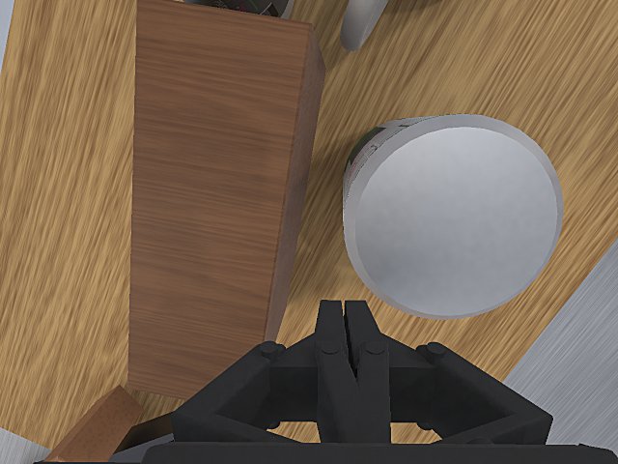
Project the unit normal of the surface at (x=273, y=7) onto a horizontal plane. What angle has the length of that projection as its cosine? 0 degrees
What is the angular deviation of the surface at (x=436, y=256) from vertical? 90 degrees
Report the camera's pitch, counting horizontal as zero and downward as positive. 73 degrees
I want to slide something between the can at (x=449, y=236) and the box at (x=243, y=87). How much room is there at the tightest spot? 0.021 meters
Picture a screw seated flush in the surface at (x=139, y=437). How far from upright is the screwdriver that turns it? 90 degrees
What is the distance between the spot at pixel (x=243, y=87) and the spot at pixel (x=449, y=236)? 0.086 meters
